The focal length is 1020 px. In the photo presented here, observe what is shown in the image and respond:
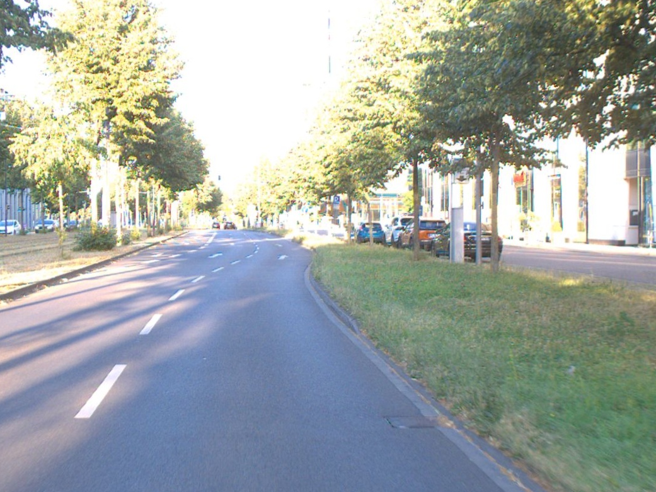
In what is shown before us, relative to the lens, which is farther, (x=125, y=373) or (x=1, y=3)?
(x=1, y=3)

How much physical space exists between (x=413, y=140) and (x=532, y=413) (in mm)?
24310

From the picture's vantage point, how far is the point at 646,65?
15447 millimetres

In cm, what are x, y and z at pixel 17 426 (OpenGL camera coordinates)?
(-238, -133, -771)

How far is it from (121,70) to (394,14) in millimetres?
12595

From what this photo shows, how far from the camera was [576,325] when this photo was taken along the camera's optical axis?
1398 centimetres

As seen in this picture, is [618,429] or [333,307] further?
[333,307]

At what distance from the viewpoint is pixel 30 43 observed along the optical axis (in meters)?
14.8

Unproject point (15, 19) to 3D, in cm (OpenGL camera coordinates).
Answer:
(-460, 318, -1463)

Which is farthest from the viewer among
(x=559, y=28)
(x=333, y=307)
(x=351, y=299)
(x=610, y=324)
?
(x=333, y=307)

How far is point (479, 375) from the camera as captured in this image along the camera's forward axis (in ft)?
31.6

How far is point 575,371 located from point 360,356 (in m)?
2.83

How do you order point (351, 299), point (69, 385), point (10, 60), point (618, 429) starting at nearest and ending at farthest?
point (618, 429) → point (69, 385) → point (10, 60) → point (351, 299)

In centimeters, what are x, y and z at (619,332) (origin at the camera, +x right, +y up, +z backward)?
(361, -102, -1298)

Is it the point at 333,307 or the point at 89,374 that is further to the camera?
the point at 333,307

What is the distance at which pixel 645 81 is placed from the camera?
51.7 ft

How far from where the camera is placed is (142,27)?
4123 cm

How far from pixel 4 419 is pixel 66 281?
17304 millimetres

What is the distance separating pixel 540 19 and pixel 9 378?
8.12 m

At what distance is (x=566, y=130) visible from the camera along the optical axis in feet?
51.0

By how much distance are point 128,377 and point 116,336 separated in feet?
11.2

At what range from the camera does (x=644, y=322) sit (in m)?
13.7

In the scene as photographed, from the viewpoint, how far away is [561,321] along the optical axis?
1431 centimetres
